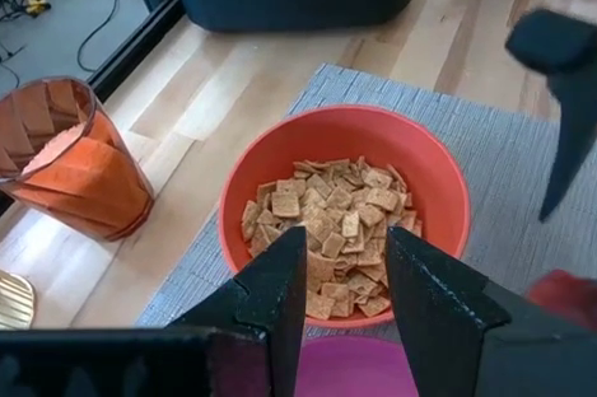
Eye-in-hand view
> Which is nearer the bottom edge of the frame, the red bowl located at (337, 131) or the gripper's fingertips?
the gripper's fingertips
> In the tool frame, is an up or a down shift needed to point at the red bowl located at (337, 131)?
down
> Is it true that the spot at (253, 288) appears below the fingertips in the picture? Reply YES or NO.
YES
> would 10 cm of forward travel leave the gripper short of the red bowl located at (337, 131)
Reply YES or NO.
YES
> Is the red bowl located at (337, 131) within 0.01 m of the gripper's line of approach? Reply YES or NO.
NO
